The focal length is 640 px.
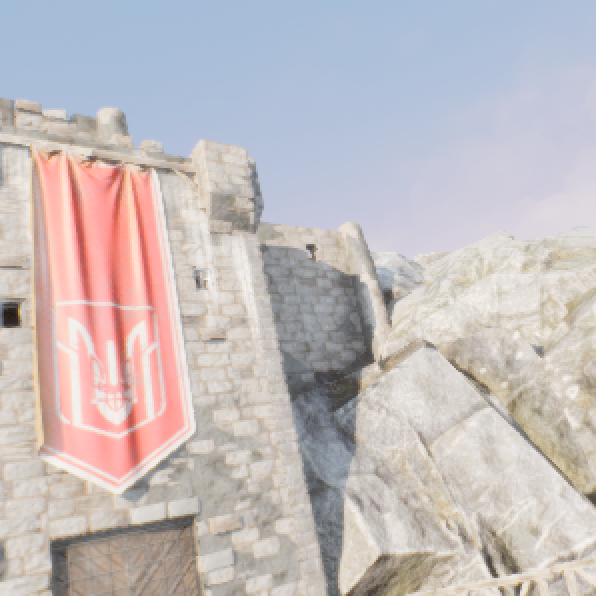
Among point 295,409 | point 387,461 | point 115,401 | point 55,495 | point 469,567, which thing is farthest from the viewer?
point 295,409

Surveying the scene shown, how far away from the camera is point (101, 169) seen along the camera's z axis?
18572 mm

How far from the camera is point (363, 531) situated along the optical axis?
17.7 metres

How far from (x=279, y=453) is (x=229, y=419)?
5.31 ft

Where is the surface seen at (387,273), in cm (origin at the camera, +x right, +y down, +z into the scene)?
(408, -110, 2819)

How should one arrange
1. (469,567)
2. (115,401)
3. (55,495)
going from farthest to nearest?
1. (469,567)
2. (115,401)
3. (55,495)

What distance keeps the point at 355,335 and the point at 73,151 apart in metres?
11.4

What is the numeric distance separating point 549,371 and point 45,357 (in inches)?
626

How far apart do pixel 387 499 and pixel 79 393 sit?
8806 millimetres

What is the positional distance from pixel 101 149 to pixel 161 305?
4909 mm

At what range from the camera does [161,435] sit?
16.2 m

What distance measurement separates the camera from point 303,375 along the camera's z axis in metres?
22.6

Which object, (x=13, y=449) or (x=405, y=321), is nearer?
(x=13, y=449)

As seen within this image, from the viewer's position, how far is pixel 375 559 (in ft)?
55.9

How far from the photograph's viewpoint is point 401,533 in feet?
58.0

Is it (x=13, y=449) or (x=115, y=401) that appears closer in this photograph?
(x=13, y=449)

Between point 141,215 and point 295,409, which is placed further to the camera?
point 295,409

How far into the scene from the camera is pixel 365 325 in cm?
2470

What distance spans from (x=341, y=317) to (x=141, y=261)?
893 cm

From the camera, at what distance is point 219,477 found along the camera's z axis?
1651 centimetres

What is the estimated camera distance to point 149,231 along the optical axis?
18565 millimetres

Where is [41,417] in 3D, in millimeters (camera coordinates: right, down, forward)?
(-5238, 2513, 14977)

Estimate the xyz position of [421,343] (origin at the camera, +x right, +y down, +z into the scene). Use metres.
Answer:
(4.63, 1.68, 23.27)
